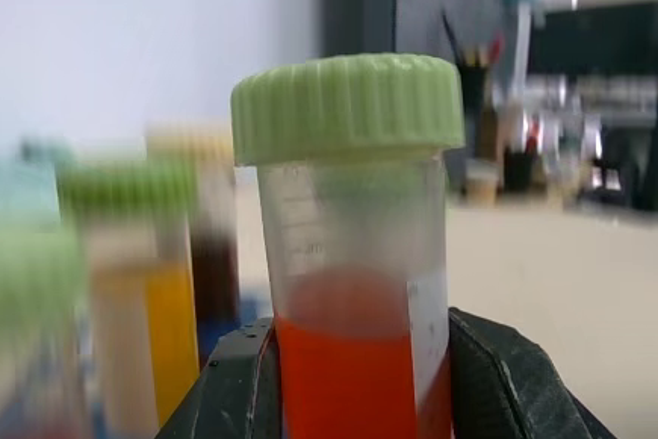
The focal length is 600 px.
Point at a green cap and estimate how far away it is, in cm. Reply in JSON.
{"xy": [360, 106], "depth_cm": 7.2}
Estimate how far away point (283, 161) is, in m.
0.08
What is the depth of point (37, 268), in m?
0.07
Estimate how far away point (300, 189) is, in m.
0.08
